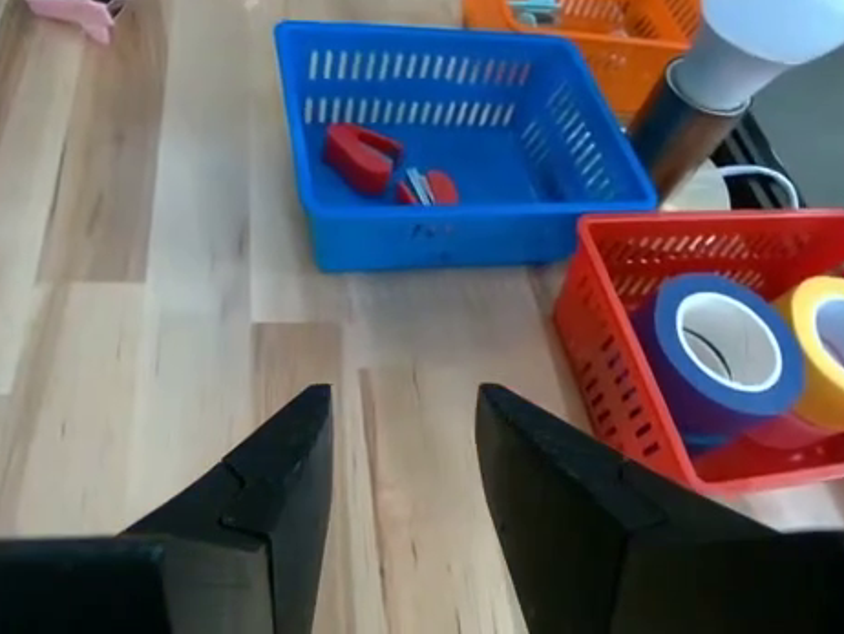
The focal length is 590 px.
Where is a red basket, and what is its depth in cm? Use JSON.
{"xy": [766, 249], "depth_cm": 27.4}
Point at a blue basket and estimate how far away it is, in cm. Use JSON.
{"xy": [485, 97], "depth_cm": 31.7}
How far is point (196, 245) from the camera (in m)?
0.266
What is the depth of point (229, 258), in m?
0.266
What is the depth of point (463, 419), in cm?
24.7
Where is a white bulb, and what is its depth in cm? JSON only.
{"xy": [780, 19], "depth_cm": 21.0}
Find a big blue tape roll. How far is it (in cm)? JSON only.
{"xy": [720, 348], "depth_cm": 24.3}
